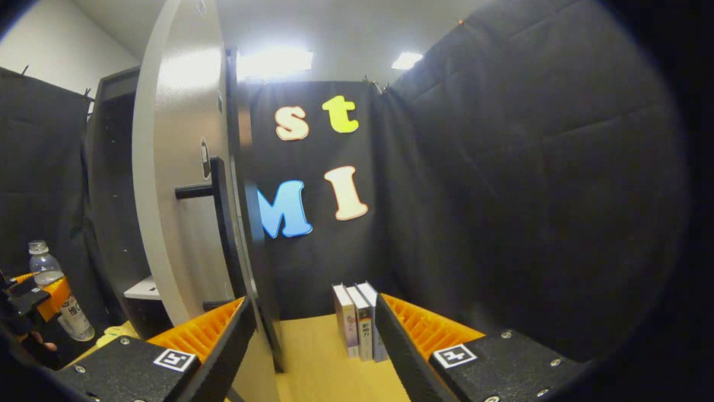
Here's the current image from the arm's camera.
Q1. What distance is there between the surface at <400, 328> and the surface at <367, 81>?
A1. 161.8 cm

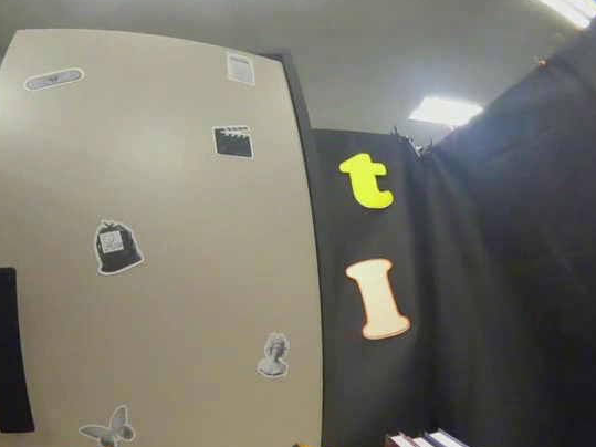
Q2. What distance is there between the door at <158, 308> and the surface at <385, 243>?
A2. 103.2 cm

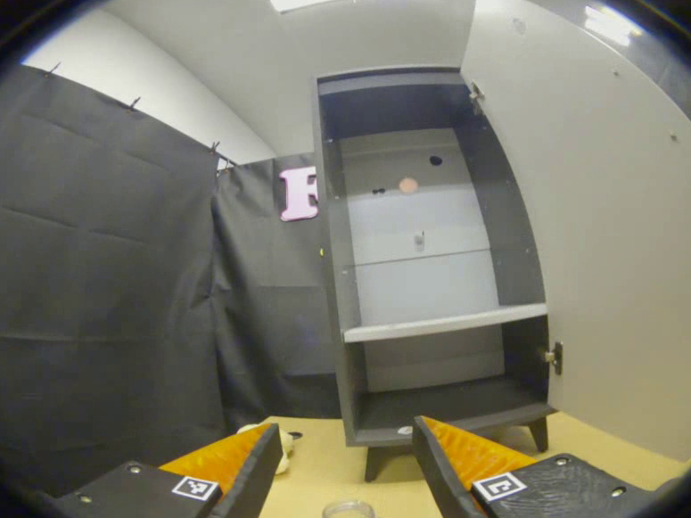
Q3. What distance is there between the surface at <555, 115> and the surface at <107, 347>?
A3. 131.8 cm

